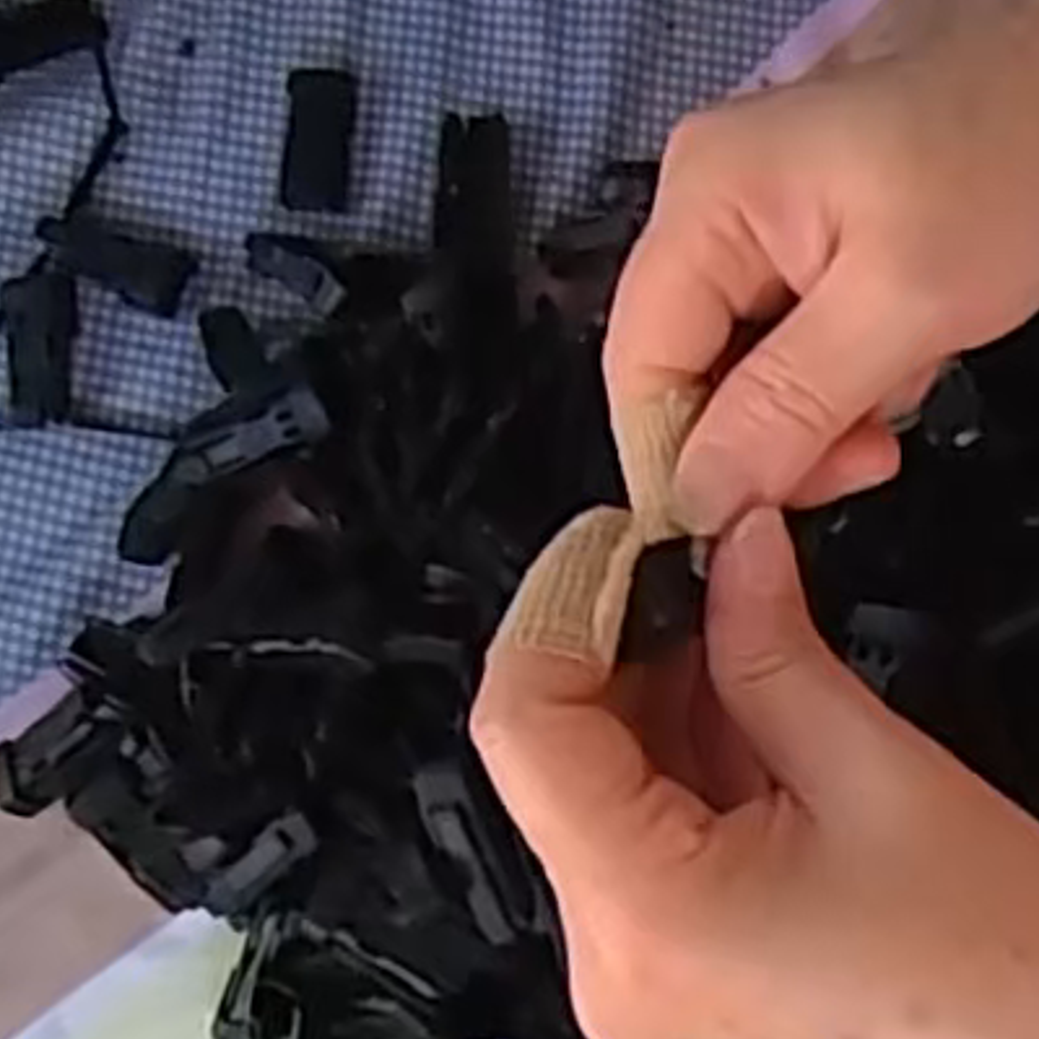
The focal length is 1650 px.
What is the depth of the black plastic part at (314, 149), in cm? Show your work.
Opposite edges: (323, 66), (314, 212)
Real size ≈ 4.6 cm
Size in pixels = √((323 - 314)² + (212 - 66)²) = 146 px
Distance from the camera = focal length × real size / size in pixels = 1650 × 4.6 / 146 = 52.0 cm
